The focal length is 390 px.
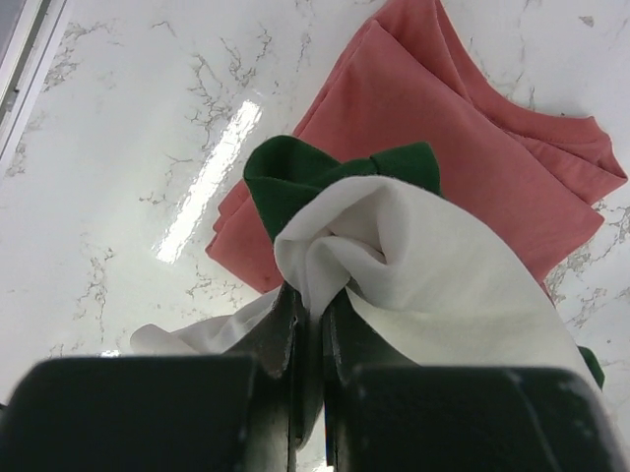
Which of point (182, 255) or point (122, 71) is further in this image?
point (182, 255)

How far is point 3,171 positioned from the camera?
282 mm

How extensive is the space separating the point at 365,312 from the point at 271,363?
0.06 m

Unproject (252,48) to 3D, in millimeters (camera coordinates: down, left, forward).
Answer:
(-129, 46, 262)

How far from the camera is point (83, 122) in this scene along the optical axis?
10.73 inches

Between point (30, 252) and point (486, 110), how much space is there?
14.43 inches

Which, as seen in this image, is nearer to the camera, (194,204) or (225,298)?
(194,204)

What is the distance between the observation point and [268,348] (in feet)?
0.26

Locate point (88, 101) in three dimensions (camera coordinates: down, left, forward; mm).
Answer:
(-95, 163, 268)

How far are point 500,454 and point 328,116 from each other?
9.65 inches

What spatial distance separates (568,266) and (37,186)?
0.43 metres

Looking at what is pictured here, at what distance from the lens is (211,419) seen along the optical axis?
3.1cm

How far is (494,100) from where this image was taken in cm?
27.3

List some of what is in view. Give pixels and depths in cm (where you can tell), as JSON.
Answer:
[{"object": "dark green t-shirt", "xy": [296, 177]}, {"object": "brick-red t-shirt", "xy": [443, 128], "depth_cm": 24.8}]

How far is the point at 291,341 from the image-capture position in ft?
0.28

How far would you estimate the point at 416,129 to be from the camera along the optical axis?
251 millimetres

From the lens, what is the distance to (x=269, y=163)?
0.16 meters

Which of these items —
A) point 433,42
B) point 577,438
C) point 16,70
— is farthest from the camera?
point 16,70
